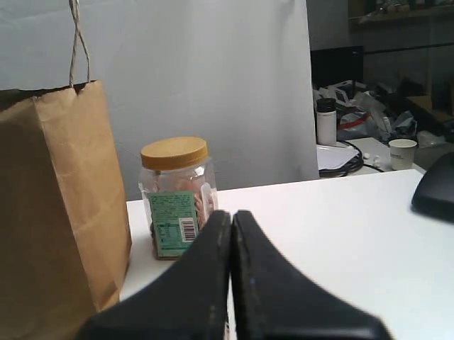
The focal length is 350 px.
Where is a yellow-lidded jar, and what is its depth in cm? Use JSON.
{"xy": [177, 183], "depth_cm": 46.5}
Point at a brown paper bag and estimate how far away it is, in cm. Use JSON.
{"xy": [65, 237], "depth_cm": 32.5}
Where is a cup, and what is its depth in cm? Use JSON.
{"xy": [402, 148], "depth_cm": 101.4}
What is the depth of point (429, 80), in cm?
328.6
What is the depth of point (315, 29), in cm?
338.7
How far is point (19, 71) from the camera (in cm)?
87.6
